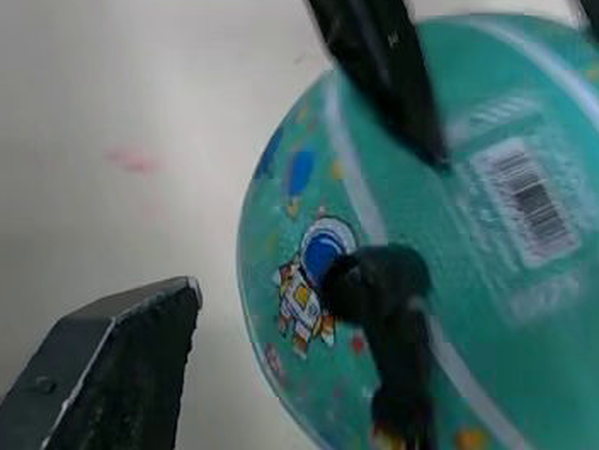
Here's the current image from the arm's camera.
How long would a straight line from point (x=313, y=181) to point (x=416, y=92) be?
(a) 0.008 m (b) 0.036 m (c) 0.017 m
b
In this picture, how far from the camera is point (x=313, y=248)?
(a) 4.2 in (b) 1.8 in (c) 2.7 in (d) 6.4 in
d
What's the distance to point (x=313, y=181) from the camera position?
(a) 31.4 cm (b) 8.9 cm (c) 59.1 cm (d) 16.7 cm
d
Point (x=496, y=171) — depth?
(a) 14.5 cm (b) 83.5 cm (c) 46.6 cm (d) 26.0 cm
a
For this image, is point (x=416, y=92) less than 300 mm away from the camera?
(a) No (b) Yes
b
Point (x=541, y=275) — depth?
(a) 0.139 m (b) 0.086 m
a
